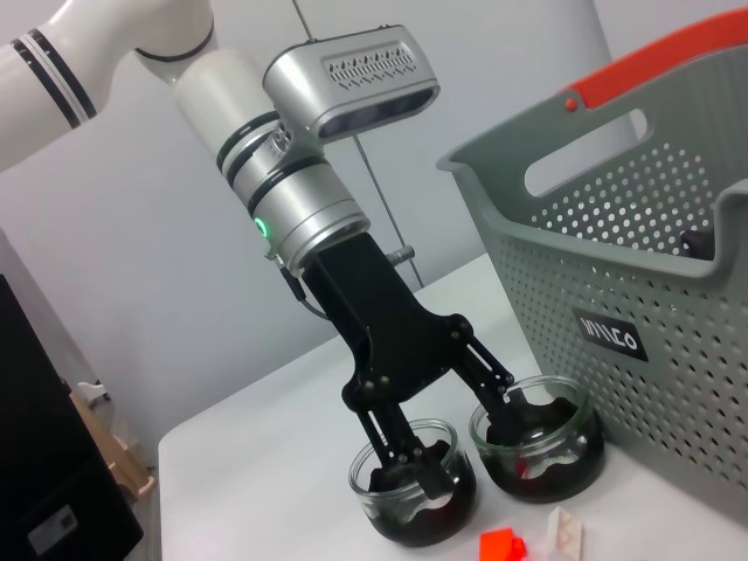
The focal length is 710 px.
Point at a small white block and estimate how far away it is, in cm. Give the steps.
Pixel: (565, 528)
Opposite edges: (548, 534), (581, 534)
Span in pixels = 581 - 548 = 33 px
Physical span ≈ 1.8 cm
Depth = focal length · physical span / span in pixels = 710 · 1.8 / 33 = 38.7 cm
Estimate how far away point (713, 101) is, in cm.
53.7
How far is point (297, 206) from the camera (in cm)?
42.0
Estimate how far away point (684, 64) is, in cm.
53.0
